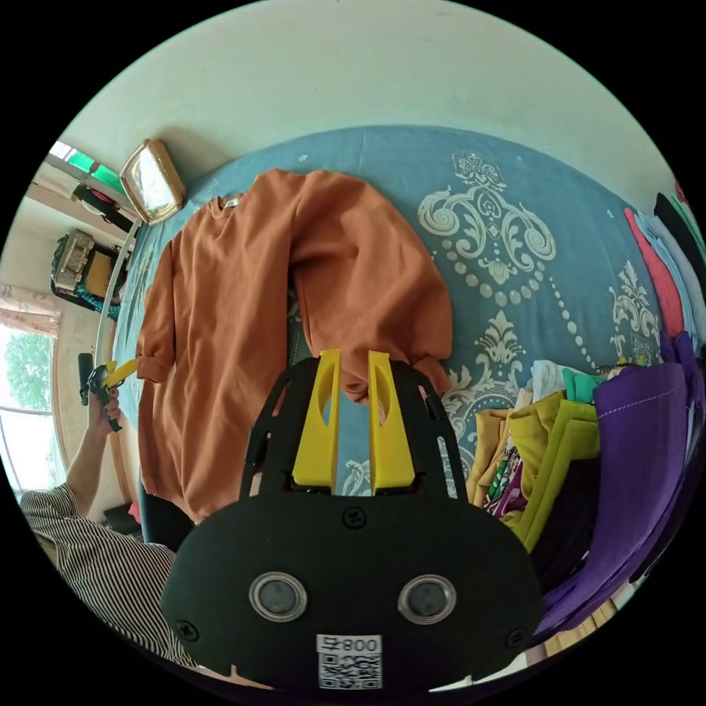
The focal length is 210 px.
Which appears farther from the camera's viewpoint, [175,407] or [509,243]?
[175,407]

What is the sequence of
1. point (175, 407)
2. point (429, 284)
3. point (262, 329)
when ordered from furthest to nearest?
point (175, 407) → point (262, 329) → point (429, 284)

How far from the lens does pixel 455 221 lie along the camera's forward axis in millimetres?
302

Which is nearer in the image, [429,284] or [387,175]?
[429,284]

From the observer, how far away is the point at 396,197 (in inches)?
13.14

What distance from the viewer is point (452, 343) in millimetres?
293

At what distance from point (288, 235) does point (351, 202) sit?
5.52 inches

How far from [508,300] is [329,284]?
0.997 feet

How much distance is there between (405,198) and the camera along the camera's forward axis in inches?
12.94

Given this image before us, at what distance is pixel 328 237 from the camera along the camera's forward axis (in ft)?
1.128

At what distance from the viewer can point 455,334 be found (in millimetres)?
293

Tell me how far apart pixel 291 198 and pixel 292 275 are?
0.673ft

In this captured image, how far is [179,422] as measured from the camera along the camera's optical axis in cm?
41.5

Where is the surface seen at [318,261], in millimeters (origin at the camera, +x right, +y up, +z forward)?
(-68, 179, 352)

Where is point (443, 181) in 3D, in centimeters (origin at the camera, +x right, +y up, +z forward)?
(18.4, 36.9, 31.1)

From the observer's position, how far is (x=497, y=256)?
281mm

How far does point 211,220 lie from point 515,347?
2.747 ft

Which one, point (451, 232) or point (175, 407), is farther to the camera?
point (175, 407)

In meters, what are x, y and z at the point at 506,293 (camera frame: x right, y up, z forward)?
(0.248, 0.106, 0.274)

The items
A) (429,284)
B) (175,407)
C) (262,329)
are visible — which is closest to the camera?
(429,284)

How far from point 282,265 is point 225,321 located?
0.617 ft

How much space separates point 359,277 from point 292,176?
36.5 cm

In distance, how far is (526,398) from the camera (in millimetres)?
224
